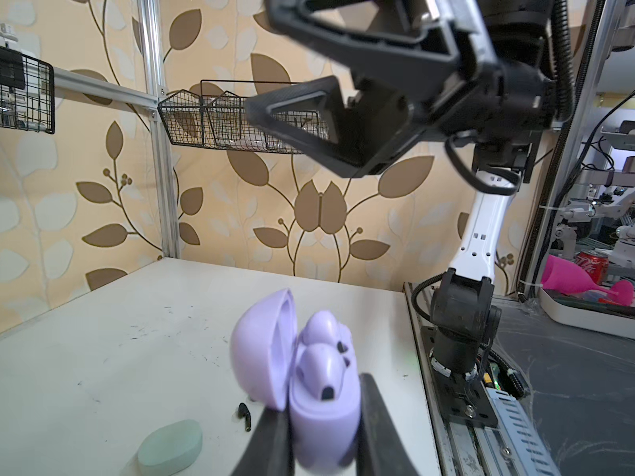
<question>Compute the depth of the spot at pixel x=463, y=328 in camera coordinates. Answer in centimetres.</question>
<answer>35.0 cm</answer>
<question>For the lavender charging case at x=316, y=416 and the loose black earbud at x=245, y=416, whose distance to the camera is larger?</question>
<answer>the loose black earbud</answer>
<question>How far back from the lens is the closed mint case at x=171, y=448 in centimetres?</question>
<answer>27.8 cm</answer>
<question>distance camera the table at x=69, y=371
Answer in centimetres.</question>
<answer>40.0 cm</answer>
<question>Please report the distance between the lens and the spot at pixel x=272, y=249. Answer in centimetres.</question>
<answer>80.7 cm</answer>
<question>Looking at this photo, what's the depth of the spot at pixel x=14, y=268 in centimetres?</question>
<answer>50.5 cm</answer>
